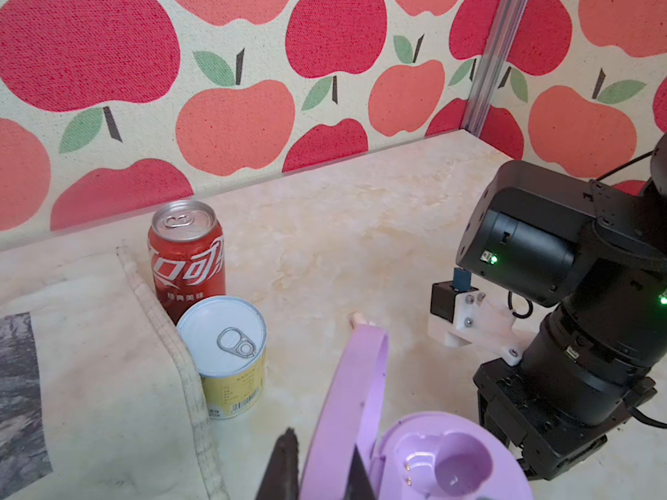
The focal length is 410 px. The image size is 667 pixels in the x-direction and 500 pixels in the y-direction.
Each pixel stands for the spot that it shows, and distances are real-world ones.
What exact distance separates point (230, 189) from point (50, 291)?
0.311 m

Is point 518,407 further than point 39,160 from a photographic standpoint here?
No

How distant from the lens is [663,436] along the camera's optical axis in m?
0.406

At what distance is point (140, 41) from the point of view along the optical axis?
1.482ft

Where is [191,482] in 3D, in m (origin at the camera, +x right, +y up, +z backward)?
(-0.103, -0.156, -0.303)

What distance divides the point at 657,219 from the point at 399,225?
0.371m

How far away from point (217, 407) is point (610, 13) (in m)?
0.779

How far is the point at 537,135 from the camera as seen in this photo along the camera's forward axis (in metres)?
0.807

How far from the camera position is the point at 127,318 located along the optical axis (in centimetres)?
34.4

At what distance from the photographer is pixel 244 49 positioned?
0.529 meters

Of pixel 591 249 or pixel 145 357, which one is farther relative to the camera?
pixel 145 357

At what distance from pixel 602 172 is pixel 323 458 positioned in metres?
0.820

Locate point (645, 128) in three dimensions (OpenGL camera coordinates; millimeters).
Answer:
(492, 182, -662)

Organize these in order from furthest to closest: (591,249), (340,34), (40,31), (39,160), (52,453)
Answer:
(340,34), (39,160), (40,31), (52,453), (591,249)

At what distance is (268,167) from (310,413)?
39.9 centimetres

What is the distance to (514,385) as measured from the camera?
28.0cm

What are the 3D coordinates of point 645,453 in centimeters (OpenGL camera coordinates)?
(27.6, -16.7, -39.1)

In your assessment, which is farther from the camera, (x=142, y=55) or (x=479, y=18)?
(x=479, y=18)

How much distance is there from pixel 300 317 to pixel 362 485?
1.200 ft

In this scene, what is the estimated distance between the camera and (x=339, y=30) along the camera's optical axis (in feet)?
1.969

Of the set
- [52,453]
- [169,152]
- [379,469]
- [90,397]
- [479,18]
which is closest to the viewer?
[379,469]

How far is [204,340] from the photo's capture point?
33.2 centimetres

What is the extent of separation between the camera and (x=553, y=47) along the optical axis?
73.3 centimetres
